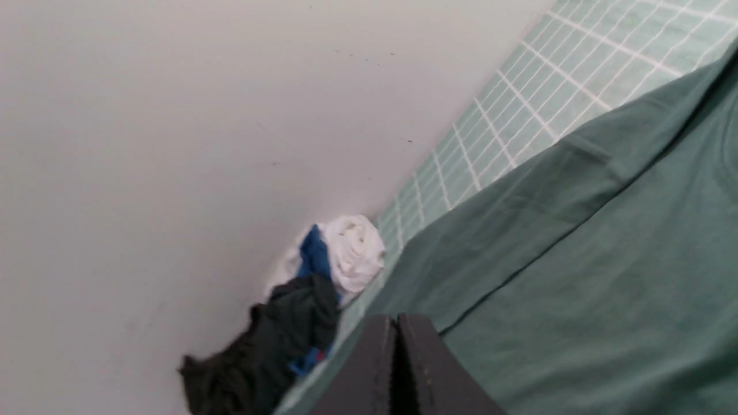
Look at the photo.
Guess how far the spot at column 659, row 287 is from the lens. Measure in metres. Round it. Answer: 0.29 metres
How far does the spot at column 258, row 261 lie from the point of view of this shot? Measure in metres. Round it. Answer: 0.90 metres
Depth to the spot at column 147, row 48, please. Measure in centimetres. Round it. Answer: 71 centimetres
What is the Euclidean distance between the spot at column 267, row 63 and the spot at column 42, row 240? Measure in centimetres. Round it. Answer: 47 centimetres
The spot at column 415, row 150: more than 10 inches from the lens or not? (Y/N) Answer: Y
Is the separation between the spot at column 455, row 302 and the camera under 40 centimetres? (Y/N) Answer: N
